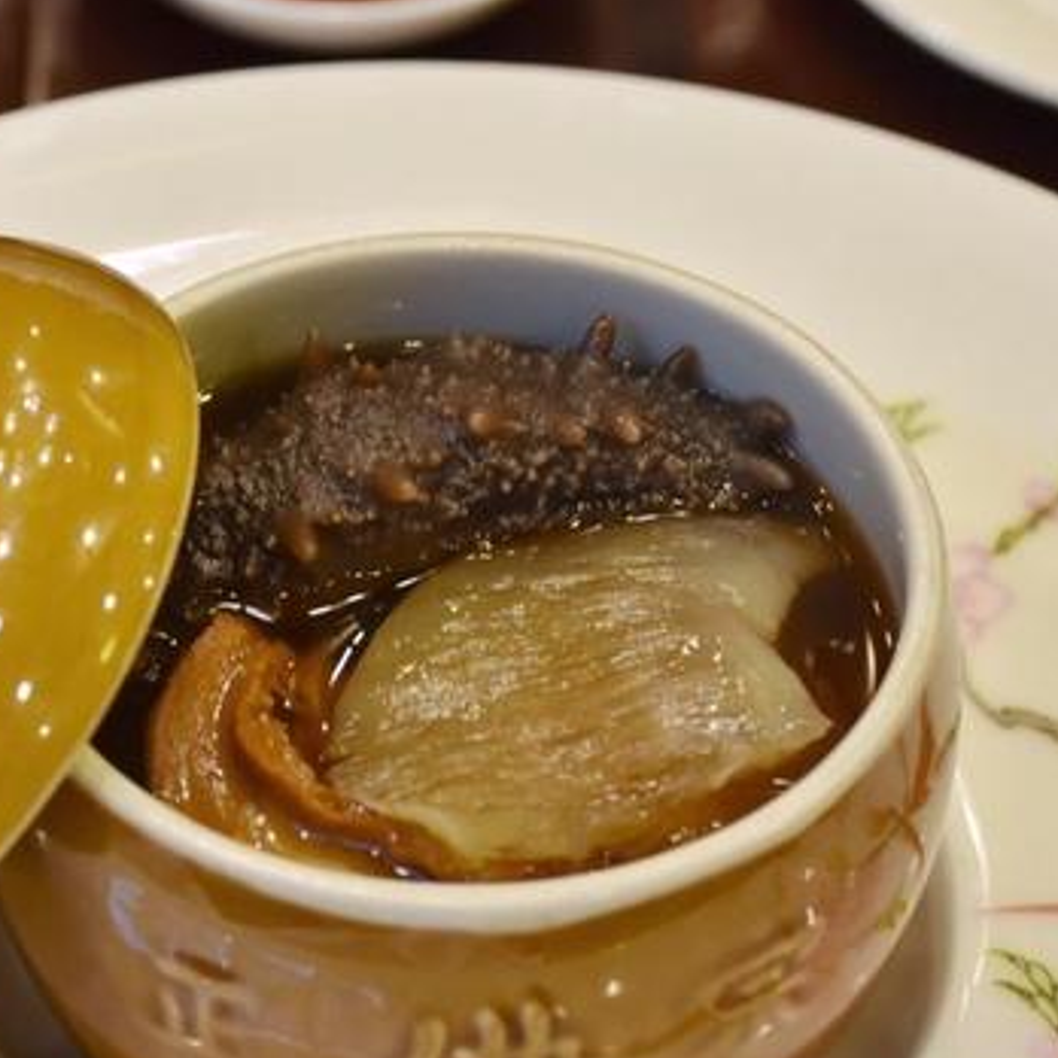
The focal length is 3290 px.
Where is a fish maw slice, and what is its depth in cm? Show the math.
Position in the image: (579, 694)
Endpoints: (335, 779), (828, 567)
Size in pixels = √((828 − 335)² + (779 − 567)²) = 537 px
Real size ≈ 5.9 cm
Depth = focal length × real size / size in pixels = 3290 × 5.9 / 537 = 36.1 cm
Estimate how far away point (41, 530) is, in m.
0.33
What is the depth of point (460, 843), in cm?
34.8
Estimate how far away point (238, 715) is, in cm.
36.0
